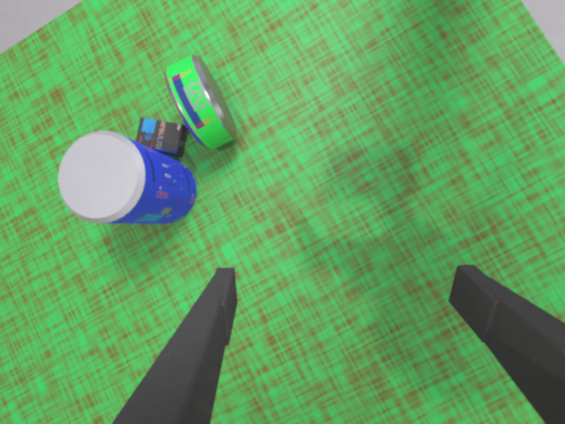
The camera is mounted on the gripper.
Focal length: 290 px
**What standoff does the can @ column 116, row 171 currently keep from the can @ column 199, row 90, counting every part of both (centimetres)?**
3.4

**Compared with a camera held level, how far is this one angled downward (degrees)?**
84

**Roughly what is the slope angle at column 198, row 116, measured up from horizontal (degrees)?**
38

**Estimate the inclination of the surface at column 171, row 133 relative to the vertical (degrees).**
90

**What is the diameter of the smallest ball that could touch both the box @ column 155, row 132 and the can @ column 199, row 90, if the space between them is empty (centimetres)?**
1.8

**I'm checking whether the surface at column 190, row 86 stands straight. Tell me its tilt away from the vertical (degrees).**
85

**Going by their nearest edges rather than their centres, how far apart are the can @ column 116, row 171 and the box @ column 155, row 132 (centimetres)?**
0.5

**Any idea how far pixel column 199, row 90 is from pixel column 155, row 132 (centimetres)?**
10.3

